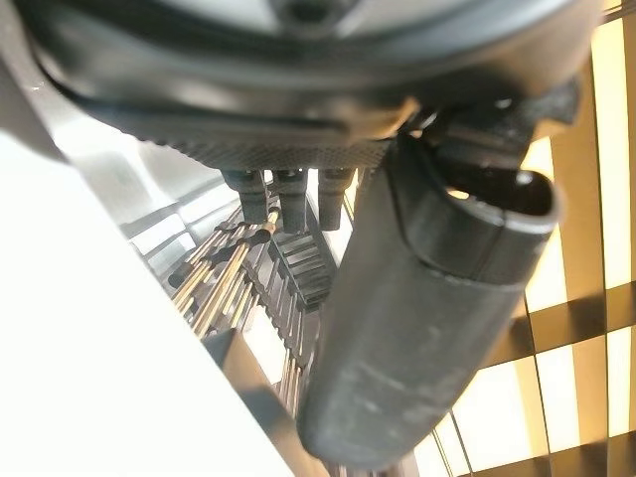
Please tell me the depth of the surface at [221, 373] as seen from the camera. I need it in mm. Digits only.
106

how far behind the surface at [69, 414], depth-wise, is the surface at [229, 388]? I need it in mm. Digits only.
42

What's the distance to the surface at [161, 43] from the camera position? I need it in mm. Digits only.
44

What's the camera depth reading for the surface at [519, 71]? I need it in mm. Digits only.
45

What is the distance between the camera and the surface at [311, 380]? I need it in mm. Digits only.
77

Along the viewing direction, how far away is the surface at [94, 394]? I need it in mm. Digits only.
67

